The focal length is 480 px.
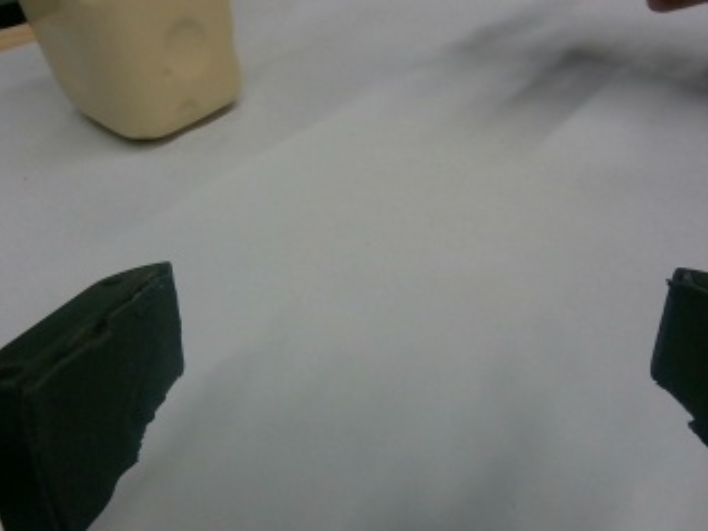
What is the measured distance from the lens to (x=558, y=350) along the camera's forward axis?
7.13 inches

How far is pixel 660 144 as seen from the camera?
0.919 feet

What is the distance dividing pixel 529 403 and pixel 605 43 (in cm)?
34.5

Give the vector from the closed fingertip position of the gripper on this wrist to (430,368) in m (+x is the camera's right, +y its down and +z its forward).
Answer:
(0.014, 0.030, 0.063)

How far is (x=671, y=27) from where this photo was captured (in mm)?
404

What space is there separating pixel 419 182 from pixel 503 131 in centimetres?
7.7

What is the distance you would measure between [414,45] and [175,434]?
1.075ft

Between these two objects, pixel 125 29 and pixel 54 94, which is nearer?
pixel 125 29

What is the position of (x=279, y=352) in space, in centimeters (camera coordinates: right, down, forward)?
(-2.7, 3.3, 18.0)

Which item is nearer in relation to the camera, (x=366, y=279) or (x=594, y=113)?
(x=366, y=279)

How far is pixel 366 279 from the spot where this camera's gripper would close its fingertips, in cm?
9.2

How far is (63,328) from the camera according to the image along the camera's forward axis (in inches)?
2.65

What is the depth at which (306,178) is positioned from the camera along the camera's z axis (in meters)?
0.254

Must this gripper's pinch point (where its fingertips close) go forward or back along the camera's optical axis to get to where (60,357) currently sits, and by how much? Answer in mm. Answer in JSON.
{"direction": "back", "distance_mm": 51}

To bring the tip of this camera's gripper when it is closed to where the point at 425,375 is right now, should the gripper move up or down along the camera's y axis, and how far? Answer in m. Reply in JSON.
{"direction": "down", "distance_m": 0.032}

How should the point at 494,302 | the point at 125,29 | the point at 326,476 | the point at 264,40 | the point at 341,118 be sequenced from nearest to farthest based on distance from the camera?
the point at 326,476, the point at 494,302, the point at 125,29, the point at 341,118, the point at 264,40

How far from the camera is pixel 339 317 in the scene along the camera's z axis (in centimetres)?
19.2

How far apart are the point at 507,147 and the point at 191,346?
203 mm

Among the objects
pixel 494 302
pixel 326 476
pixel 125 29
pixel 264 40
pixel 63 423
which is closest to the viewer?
pixel 63 423

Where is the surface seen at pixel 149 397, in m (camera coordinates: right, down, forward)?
(-0.033, 0.021, 0.079)

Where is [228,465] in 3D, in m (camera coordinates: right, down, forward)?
(-0.039, 0.063, 0.152)

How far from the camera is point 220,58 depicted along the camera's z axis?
0.269m

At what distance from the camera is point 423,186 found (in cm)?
24.9

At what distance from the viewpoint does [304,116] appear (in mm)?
297

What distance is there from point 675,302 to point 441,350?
107mm

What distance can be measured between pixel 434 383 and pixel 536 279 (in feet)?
0.232
